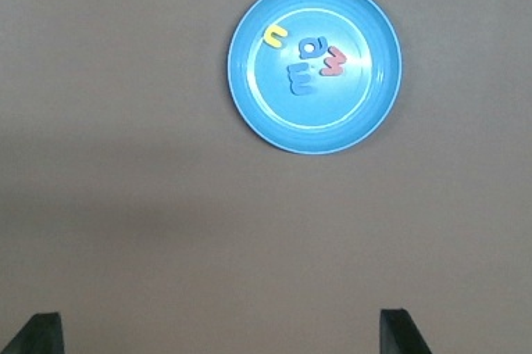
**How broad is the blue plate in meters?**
The blue plate: about 0.198m.

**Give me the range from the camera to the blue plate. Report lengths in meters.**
The camera is 0.626m from the blue plate.

